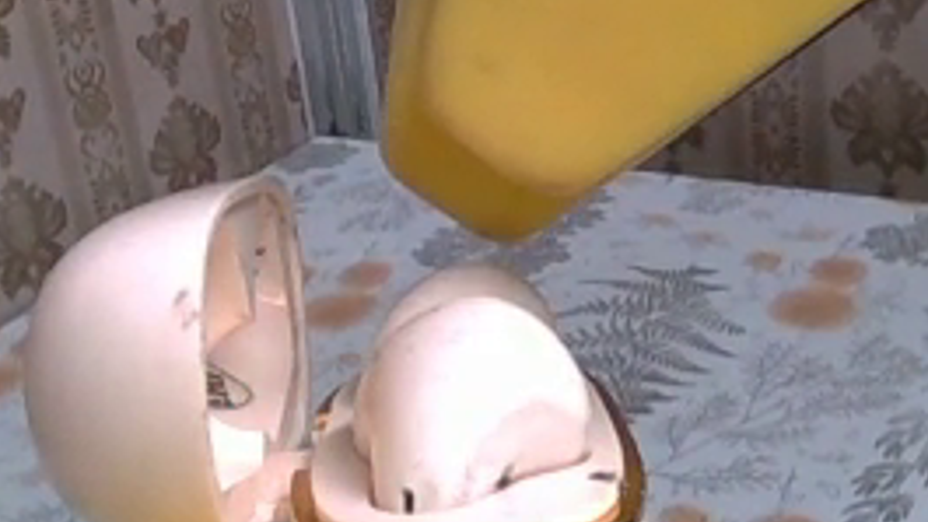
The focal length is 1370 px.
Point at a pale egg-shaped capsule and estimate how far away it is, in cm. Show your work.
Pixel: (471, 394)
Opposite edges: (368, 435), (571, 360)
Apparent span = sqrt((571 - 368)^2 + (435 - 360)^2) = 216 px
Physical span ≈ 1.3 cm
Depth = focal length * physical span / apparent span = 1370 * 1.3 / 216 = 8.2 cm
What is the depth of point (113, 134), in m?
0.854
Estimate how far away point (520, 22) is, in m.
0.093
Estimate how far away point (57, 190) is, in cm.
81.9
